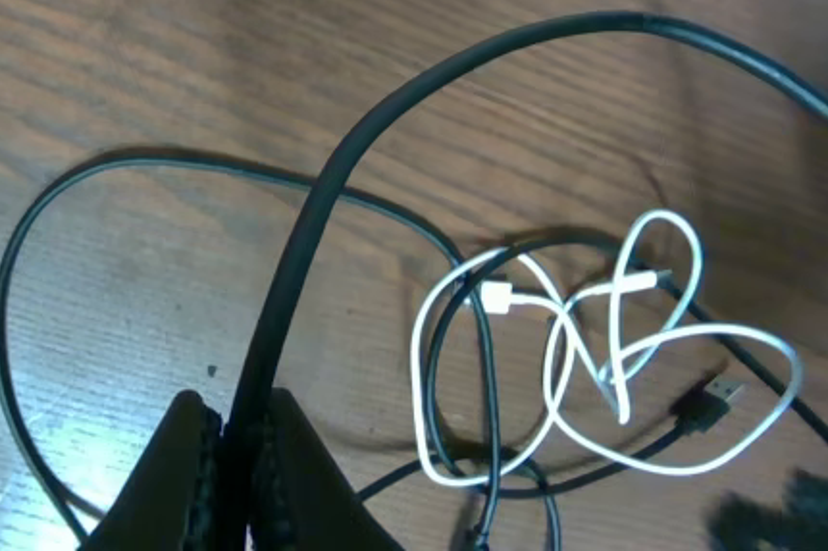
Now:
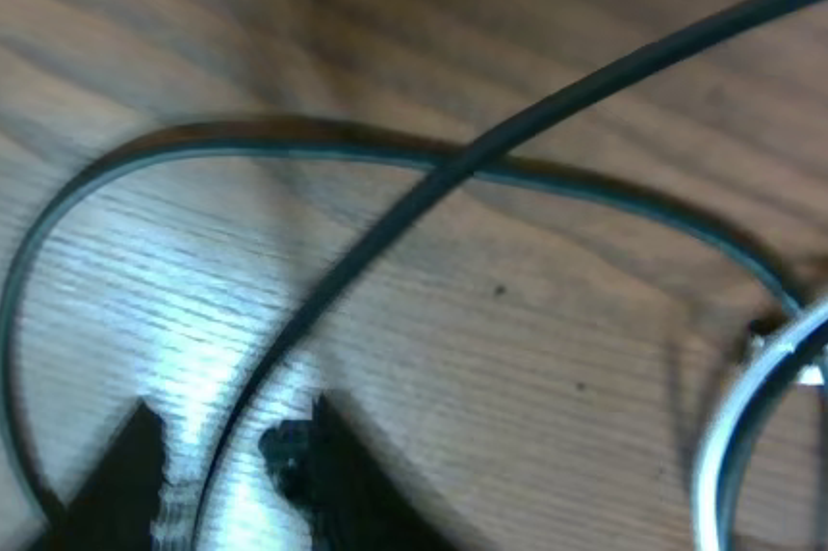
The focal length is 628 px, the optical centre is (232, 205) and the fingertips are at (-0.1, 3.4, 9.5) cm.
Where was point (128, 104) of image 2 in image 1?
[81, 147]
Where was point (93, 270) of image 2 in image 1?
[54, 250]
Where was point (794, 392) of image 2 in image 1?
[463, 307]
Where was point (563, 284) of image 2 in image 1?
[331, 248]
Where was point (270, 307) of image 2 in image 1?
[165, 271]
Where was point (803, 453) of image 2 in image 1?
[471, 345]
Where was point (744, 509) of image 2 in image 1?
[443, 381]
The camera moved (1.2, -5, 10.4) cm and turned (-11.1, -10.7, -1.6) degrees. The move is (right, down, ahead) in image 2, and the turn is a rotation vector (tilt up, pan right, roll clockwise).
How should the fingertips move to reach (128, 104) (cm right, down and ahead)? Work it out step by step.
Same point in image 1: (81, 147)
Lens distortion: small
Without the rotation = (81, 147) rotated by (11.1, 10.7, 1.6) degrees = (201, 21)
Parallax in y = 21 − 104 = -83 px
Pixels from centre = 21 − 205 = -184 px
Depth = (focal length × move down − pixels from centre × move ahead) ÷ parallax = (628 × (-5) − (-184) × 10.4) ÷ (-83) = (-3140 − (-1913.6)) ÷ (-83) = -1226.4 ÷ (-83) = 14.8 cm
Right of the camera = (x − centre x) × depth ÷ focal length = (128 − 232) × 14.8 ÷ 628 = -2.5 cm
Down from the camera = (y − centre y) × depth ÷ focal length = (104 − 205) × 14.8 ÷ 628 = -2.4 cm
Offset = (right, down, depth) − fingertips = (-2.5, -2.4, 14.8) − (-0.1, 3.4, 9.5) = (-2.4, -5.8, 5.3) cm
If I closed now, would that point be between the fingertips? no
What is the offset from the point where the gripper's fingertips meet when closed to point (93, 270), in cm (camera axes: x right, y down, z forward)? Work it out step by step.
Same point in image 1: (54, 250)
Lens distortion: small
Without the rotation = (54, 250) rotated by (11.1, 10.7, 1.6) degrees = (176, 125)
Parallax in y = 125 − 270 = -145 px
Pixels from centre = 125 − 205 = -80 px
Depth = (focal length × move down − pixels from centre × move ahead) ÷ parallax = (628 × (-5) − (-80) × 10.4) ÷ (-145) = (-3140 − (-832)) ÷ (-145) = -2308 ÷ (-145) = 15.9 cm
Right of the camera = (x − centre x) × depth ÷ focal length = (93 − 232) × 15.9 ÷ 628 = -3.5 cm
Down from the camera = (y − centre y) × depth ÷ focal length = (270 − 205) × 15.9 ÷ 628 = 1.6 cm
Offset = (right, down, depth) − fingertips = (-3.5, 1.6, 15.9) − (-0.1, 3.4, 9.5) = (-3.4, -1.8, 6.4) cm
If I closed now, would that point be between the fingertips? no
